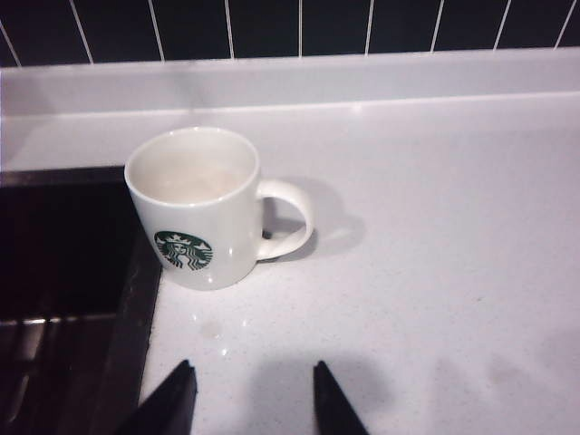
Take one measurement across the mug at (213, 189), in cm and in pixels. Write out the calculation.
Real size ≈ 11.2 cm
Edges: (184, 128), (252, 267)
Size in the image = √((252 - 184)² + (267 - 128)²) = 155 px
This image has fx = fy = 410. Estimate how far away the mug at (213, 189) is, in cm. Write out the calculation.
Depth = focal length · real size / size in the image = 410 · 11.2 / 155 = 29.6 cm
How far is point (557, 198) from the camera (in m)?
0.382
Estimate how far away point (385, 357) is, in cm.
26.9
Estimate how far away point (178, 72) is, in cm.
46.0
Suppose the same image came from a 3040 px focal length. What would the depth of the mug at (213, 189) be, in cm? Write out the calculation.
Depth = focal length · real size / size in the image = 3040 · 11.2 / 155 = 219.7 cm
